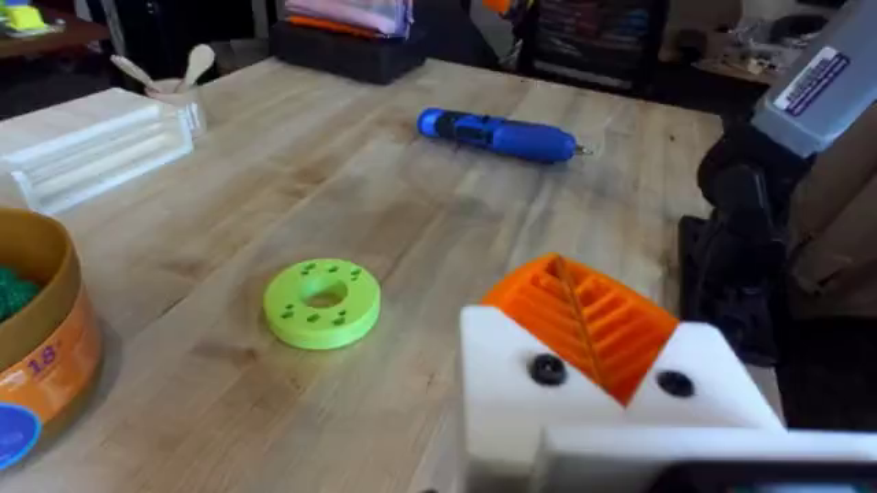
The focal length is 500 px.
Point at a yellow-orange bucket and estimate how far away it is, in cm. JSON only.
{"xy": [56, 341], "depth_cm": 27.0}
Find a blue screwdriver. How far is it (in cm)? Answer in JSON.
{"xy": [496, 134], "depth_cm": 64.6}
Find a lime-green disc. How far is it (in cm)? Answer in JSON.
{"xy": [322, 301], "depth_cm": 40.5}
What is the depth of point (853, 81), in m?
0.347
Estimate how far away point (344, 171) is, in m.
0.594
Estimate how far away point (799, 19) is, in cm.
203.3
